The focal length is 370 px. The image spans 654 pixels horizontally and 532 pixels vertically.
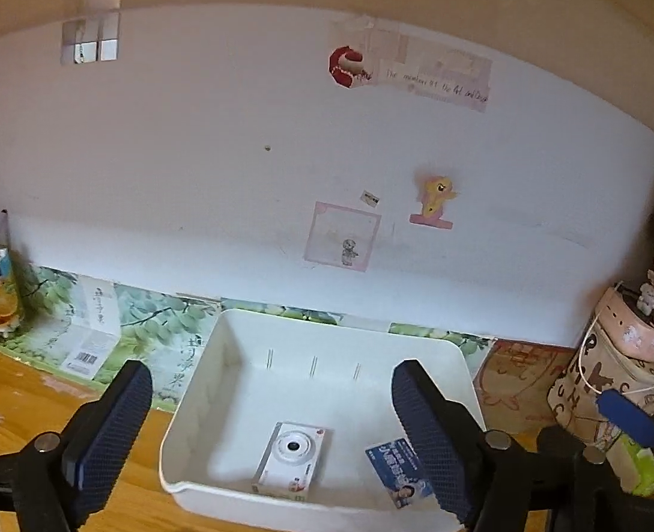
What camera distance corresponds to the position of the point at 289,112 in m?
0.340

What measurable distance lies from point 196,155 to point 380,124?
0.631 feet

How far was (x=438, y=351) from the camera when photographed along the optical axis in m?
0.460

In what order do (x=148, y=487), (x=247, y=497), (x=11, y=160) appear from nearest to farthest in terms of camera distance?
(x=247, y=497)
(x=148, y=487)
(x=11, y=160)

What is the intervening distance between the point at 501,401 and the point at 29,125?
760mm

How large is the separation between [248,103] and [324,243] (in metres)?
0.169

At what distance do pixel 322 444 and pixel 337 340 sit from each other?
0.131 meters

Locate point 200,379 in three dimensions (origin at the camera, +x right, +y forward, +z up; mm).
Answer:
(-132, 366, -122)

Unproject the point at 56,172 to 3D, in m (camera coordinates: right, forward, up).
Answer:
(-0.333, 0.359, 0.120)

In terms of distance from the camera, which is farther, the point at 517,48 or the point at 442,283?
the point at 442,283

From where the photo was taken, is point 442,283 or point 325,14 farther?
point 442,283

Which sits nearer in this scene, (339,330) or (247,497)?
(247,497)

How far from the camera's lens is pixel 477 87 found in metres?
0.323

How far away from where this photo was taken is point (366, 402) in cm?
45.8

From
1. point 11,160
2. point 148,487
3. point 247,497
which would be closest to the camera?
point 247,497

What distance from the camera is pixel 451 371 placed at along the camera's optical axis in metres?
0.447

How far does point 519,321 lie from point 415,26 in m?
0.379

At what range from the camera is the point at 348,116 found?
0.342 m

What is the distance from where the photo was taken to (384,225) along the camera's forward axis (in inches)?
15.53

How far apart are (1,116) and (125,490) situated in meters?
0.493

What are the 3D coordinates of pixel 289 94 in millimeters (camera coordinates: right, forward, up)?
(-32, 331, 167)

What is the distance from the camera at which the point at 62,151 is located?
0.347m

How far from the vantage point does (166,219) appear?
0.391 metres
